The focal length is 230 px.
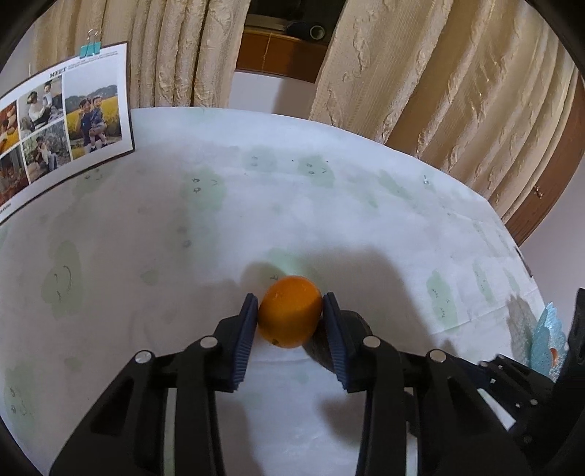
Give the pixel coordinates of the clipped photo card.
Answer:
(61, 125)

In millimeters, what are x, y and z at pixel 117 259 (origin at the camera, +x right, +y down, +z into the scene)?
(-125, 13, 127)

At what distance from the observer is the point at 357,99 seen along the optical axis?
45.9 cm

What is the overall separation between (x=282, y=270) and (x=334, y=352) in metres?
0.08

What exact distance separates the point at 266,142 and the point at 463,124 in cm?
63.2

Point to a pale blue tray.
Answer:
(545, 337)

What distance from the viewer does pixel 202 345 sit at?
0.08m

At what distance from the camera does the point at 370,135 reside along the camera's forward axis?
0.49 m

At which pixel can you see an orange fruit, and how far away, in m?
[289, 316], 0.110 m

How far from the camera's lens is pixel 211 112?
24.8 cm

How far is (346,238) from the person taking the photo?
0.659 feet

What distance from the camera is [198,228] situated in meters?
0.17

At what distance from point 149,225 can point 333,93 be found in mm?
519

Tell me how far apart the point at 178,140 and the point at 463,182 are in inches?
37.34

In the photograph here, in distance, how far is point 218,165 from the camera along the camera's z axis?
22.4 centimetres

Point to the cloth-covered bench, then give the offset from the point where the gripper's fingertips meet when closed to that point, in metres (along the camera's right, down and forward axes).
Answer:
[329, 205], offset (0.041, -0.072, 0.095)

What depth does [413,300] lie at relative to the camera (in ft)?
0.57

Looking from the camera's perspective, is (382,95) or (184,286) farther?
(382,95)

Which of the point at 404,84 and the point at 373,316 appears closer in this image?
the point at 373,316

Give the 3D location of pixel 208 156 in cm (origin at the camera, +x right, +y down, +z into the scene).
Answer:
(-9.2, -9.6, 23.0)

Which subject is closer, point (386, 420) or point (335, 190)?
point (386, 420)
